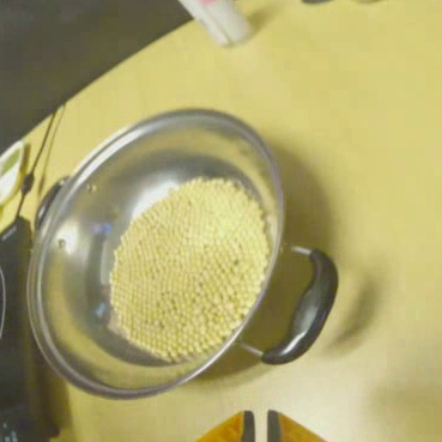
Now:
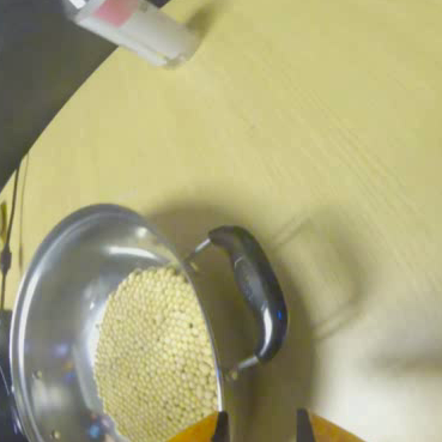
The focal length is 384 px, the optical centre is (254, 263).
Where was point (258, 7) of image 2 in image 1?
[305, 18]
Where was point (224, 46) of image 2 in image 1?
[275, 40]
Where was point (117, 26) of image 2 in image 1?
[204, 5]
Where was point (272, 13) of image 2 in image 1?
[317, 24]
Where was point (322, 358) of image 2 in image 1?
[335, 234]
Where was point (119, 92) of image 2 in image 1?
[174, 63]
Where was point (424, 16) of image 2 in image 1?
[428, 36]
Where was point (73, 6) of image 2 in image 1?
out of view
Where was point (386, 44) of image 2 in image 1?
[398, 50]
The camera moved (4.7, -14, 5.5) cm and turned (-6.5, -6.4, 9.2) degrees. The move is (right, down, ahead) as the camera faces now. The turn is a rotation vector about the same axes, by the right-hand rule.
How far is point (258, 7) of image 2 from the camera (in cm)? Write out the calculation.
Same point in image 1: (305, 18)
Lens distortion: too large to triangulate
Depth by eye ≈ 32.5 cm
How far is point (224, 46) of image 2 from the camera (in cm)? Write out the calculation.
Same point in image 1: (275, 40)
Lens distortion: too large to triangulate
Depth by eye ≈ 33.9 cm
